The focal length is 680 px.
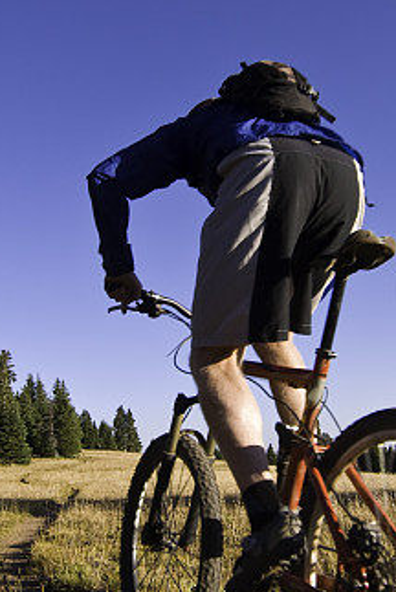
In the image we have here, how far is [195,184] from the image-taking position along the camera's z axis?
10.8ft

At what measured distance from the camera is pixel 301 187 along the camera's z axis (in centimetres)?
271

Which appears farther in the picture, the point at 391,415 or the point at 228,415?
the point at 228,415

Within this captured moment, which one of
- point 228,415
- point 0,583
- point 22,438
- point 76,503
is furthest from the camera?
point 22,438

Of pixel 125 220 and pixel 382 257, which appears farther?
pixel 125 220

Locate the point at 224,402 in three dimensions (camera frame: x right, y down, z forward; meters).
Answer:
(0.11, 0.44, 2.82)

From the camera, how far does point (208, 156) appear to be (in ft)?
9.76

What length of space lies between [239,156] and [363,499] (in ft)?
4.63

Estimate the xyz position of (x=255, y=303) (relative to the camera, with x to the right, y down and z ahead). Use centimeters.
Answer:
(23, 3, 271)

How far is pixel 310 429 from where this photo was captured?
9.11ft

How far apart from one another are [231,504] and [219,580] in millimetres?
8312

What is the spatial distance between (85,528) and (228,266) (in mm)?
6981

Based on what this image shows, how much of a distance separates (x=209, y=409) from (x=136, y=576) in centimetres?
140

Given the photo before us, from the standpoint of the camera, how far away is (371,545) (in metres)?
2.26

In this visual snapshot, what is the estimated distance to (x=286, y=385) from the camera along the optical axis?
3197 millimetres

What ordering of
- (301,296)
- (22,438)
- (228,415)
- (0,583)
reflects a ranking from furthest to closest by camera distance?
(22,438) > (0,583) > (301,296) > (228,415)

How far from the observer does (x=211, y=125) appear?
3.02 m

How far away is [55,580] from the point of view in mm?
5308

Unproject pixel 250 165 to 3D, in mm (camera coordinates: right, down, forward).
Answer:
(210, -523, 2709)

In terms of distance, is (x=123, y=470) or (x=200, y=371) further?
(x=123, y=470)

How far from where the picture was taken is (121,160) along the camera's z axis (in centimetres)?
313

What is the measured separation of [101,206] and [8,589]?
3.54 m

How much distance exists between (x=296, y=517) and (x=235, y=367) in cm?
70
